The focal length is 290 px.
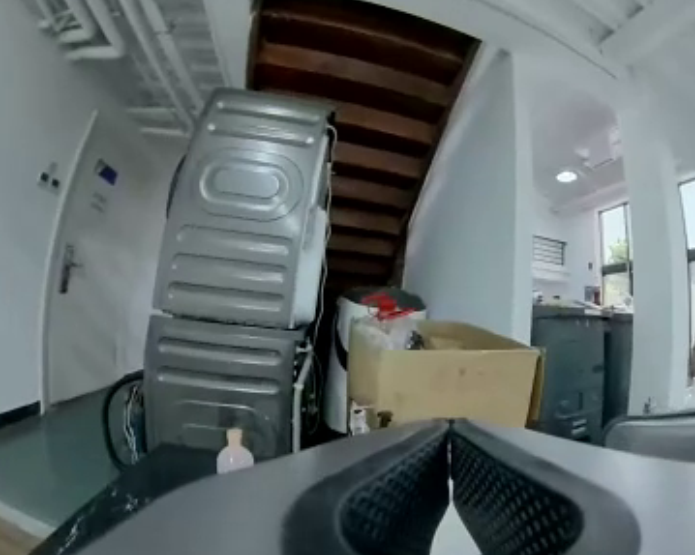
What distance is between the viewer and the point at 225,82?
184.8cm

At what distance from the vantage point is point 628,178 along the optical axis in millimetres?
1112

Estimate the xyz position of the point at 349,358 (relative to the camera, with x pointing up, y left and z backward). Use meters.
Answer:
(-0.302, 0.000, -1.097)

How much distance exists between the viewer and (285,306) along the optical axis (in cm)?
98.2

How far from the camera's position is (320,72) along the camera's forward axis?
1514mm

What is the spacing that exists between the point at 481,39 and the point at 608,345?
5.921 feet

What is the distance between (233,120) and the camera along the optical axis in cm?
102.0

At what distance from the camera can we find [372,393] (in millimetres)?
745

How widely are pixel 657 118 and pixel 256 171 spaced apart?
2.115 m

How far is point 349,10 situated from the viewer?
1.310 meters

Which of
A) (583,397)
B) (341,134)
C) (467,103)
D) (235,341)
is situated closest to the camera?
(235,341)

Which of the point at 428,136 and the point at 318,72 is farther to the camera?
the point at 428,136

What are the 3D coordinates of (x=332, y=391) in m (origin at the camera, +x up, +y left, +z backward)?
(-0.662, 0.110, -1.699)

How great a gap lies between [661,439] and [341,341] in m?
1.676

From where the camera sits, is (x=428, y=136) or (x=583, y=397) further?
(x=428, y=136)

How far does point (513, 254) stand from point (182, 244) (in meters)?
1.187

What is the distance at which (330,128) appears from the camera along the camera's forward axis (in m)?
1.118

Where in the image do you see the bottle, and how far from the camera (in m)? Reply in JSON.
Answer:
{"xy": [237, 453], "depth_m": 0.566}
